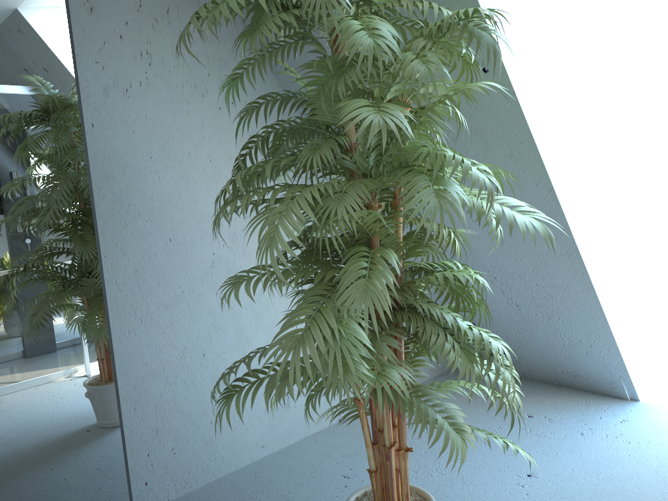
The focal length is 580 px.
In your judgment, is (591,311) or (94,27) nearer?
(94,27)

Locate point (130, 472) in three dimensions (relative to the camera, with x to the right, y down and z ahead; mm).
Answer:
(-803, 878, 2287)

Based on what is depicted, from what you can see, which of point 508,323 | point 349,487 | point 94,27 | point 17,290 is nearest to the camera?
point 17,290

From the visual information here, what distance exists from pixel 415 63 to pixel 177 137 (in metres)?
1.39

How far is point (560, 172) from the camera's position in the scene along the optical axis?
2.33 meters

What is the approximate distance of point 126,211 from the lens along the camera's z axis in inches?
88.6

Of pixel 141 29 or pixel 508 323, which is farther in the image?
pixel 508 323

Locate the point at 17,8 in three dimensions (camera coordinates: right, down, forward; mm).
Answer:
(-1086, -831, 1984)

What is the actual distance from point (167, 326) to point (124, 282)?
10.3 inches

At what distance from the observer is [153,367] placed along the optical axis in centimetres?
234

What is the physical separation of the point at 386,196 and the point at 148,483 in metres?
1.52

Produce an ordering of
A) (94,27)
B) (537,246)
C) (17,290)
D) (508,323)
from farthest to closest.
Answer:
(508,323) → (537,246) → (94,27) → (17,290)

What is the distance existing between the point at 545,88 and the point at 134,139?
160 cm

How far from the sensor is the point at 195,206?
2455 millimetres

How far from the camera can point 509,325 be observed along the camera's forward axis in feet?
10.4

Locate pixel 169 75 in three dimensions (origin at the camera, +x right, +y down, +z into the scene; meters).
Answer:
(-0.67, -0.71, 2.36)

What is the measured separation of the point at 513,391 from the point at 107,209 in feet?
5.20

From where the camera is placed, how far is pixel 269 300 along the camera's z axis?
8.97 ft

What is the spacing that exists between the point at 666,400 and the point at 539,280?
3.25 ft

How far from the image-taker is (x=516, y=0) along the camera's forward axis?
2.06 m

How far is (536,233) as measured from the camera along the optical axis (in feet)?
8.31

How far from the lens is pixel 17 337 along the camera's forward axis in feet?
6.59
